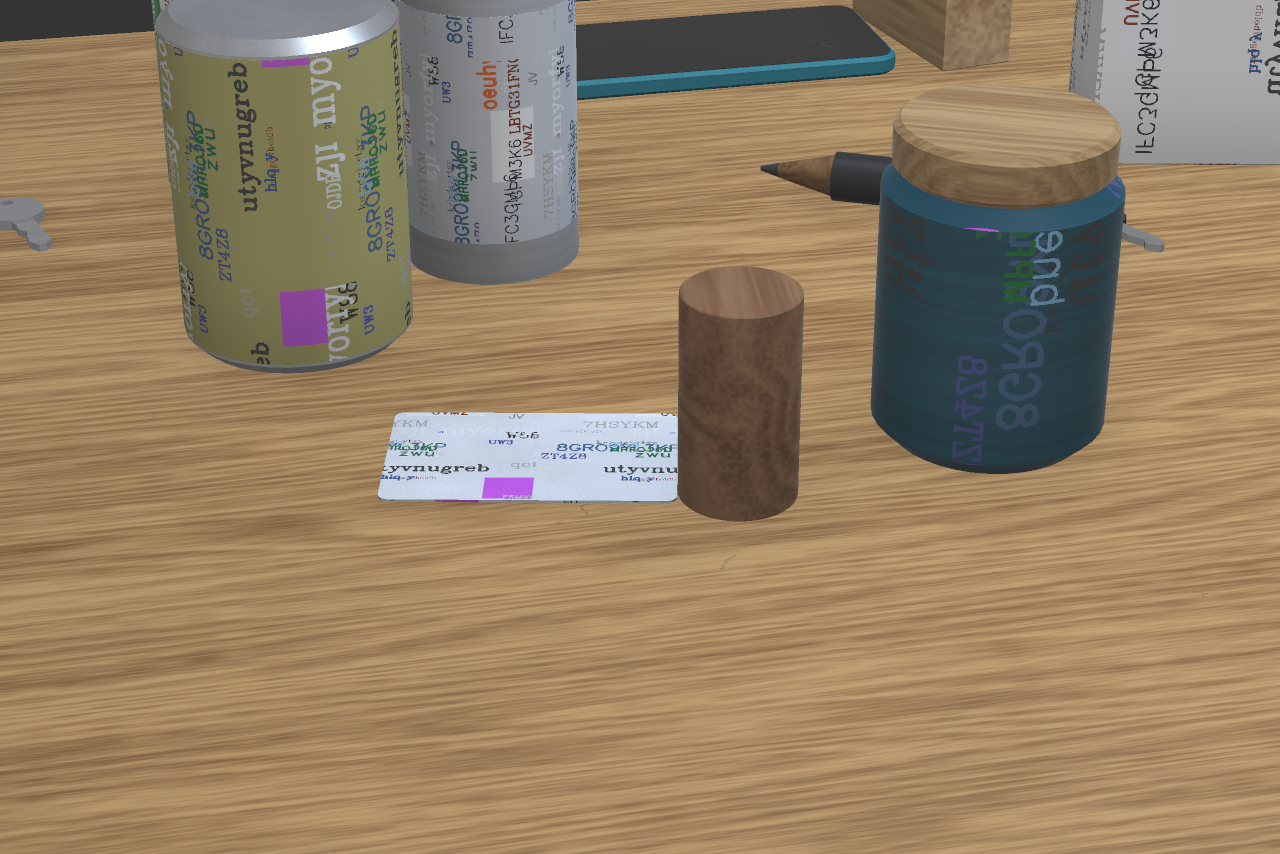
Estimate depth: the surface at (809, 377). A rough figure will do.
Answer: It's 786 millimeters away.
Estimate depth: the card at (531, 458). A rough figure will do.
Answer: It's 738 millimeters away.
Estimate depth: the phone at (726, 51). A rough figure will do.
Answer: It's 1033 millimeters away.
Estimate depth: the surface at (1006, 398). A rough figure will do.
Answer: It's 712 millimeters away.
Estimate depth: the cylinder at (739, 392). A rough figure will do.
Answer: It's 687 millimeters away.
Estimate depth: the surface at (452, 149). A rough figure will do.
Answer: It's 828 millimeters away.
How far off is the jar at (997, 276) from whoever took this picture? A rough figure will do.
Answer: About 695 millimeters from the camera.
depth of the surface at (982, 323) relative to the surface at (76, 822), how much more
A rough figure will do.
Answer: Estimated 119 millimeters.
